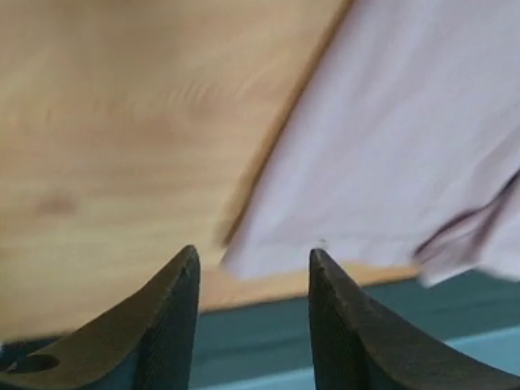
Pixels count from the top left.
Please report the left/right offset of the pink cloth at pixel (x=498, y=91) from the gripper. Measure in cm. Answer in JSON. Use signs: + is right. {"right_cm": 10.7}
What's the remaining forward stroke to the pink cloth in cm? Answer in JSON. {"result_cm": 10.4}
